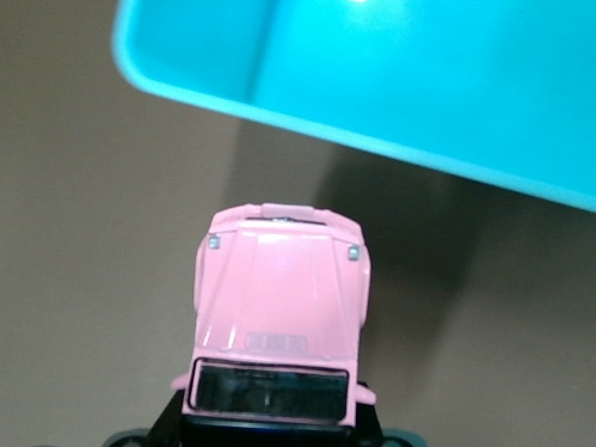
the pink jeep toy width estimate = 4.5 cm
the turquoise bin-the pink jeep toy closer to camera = the pink jeep toy
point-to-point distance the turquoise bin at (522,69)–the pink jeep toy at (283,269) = 15.9 cm
